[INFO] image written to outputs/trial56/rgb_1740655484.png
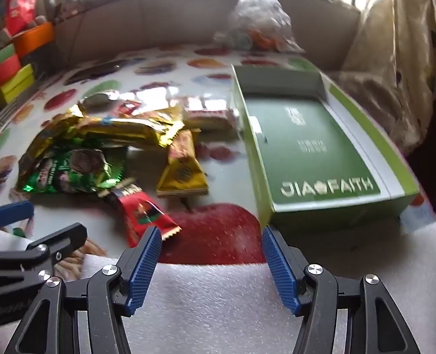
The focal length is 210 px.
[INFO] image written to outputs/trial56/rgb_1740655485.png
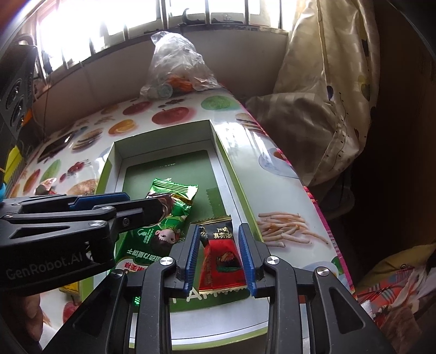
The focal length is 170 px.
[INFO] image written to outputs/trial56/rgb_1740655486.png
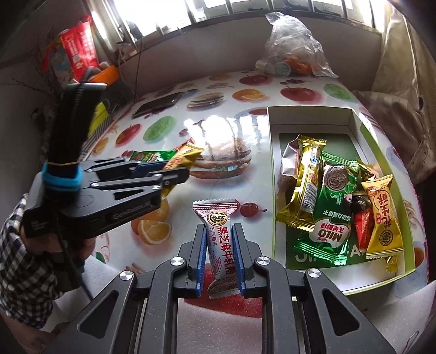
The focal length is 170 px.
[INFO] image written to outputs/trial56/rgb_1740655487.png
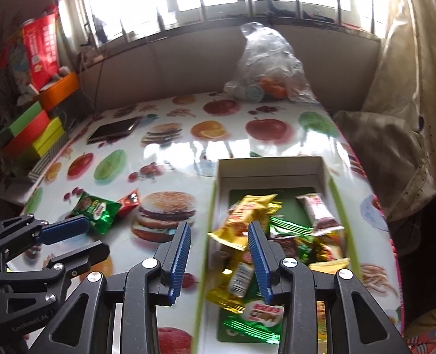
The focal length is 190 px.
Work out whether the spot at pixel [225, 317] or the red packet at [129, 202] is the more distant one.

the red packet at [129, 202]

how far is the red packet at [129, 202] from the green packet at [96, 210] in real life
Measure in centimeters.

6.2 centimetres

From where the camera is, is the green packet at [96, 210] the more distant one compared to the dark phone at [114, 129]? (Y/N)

N

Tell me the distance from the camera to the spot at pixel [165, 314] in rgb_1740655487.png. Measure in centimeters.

15.5 centimetres

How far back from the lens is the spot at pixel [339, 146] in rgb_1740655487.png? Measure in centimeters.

28.6 centimetres

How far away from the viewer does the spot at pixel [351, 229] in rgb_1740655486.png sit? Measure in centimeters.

12.1 centimetres

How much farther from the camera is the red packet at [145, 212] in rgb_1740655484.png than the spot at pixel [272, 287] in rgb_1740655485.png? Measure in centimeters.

7.5 centimetres

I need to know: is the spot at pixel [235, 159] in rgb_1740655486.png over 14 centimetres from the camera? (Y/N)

Y

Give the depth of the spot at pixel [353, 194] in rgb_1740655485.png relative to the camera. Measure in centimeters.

51.9 centimetres

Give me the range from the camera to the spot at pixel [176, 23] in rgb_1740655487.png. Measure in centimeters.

44.4 centimetres

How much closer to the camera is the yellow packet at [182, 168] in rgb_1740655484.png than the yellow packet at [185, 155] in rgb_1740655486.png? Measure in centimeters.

3.6 centimetres

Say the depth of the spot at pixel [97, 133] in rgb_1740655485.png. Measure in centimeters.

31.9 centimetres

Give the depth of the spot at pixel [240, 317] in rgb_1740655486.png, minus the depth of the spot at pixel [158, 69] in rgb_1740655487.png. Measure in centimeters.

-41.7 centimetres

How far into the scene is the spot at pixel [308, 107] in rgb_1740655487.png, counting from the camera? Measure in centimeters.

39.3 centimetres

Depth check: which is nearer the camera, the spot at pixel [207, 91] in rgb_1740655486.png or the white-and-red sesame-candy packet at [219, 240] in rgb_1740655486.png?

the white-and-red sesame-candy packet at [219, 240] in rgb_1740655486.png

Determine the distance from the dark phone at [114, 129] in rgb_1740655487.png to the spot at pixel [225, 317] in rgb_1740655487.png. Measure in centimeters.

49.2 centimetres

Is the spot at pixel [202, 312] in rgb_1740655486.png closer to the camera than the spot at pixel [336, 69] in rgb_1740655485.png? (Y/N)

Y

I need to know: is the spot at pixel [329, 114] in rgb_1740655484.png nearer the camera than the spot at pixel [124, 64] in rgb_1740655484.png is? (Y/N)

Y

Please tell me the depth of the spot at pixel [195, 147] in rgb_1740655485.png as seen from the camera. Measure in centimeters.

23.4 centimetres

